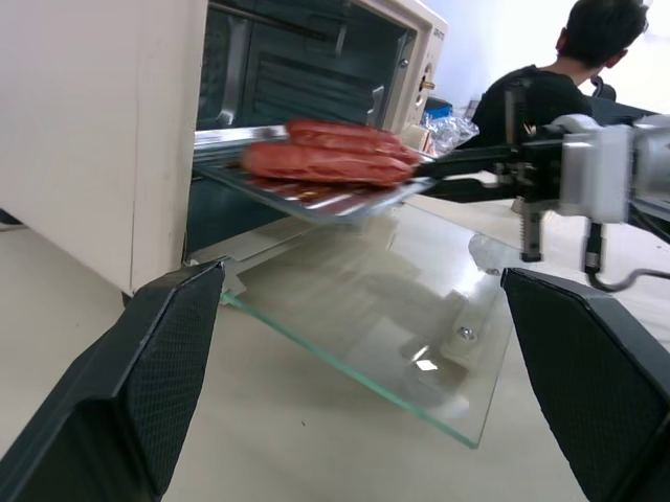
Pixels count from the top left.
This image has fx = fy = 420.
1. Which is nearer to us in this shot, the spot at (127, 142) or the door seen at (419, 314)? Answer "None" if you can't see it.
the spot at (127, 142)
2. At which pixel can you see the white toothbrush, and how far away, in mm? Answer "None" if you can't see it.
None
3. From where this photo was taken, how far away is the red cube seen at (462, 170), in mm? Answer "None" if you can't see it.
None
